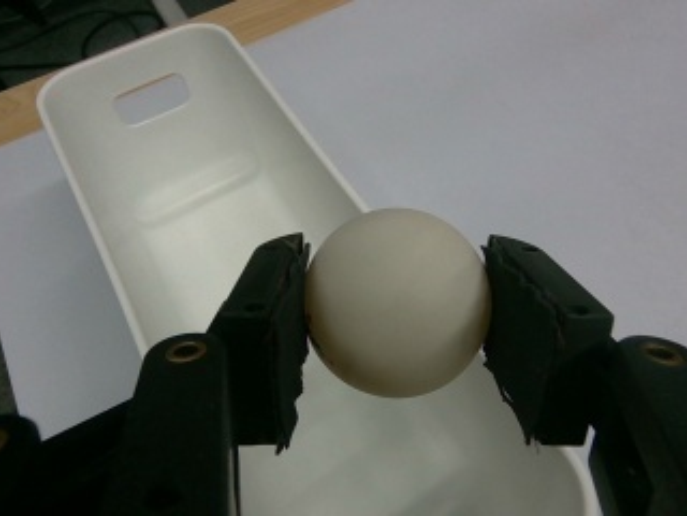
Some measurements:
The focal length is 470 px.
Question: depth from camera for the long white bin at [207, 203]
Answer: about 302 millimeters

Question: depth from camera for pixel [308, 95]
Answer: about 351 millimeters

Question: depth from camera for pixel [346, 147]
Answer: about 322 millimeters

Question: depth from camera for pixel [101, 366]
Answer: about 255 millimeters

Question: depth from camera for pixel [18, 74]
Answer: about 1401 millimeters

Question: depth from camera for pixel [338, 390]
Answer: about 238 millimeters

